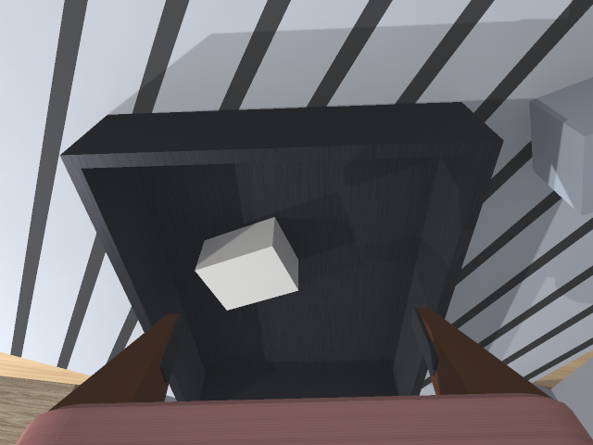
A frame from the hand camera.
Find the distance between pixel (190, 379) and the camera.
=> Approximately 24.0 cm.
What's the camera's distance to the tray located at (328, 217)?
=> Approximately 18.6 cm.
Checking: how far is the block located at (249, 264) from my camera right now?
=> Approximately 17.5 cm.
